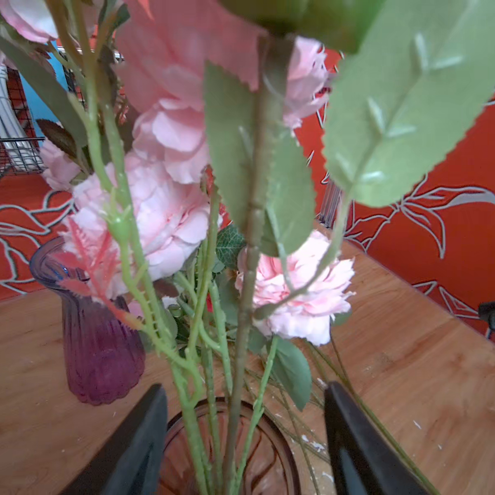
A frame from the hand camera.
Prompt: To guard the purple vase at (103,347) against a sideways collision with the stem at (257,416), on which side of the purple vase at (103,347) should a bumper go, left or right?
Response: Right

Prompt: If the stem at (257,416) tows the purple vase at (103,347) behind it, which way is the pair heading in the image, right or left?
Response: Right

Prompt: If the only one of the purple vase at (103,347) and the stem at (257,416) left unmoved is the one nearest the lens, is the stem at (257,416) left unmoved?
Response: Yes

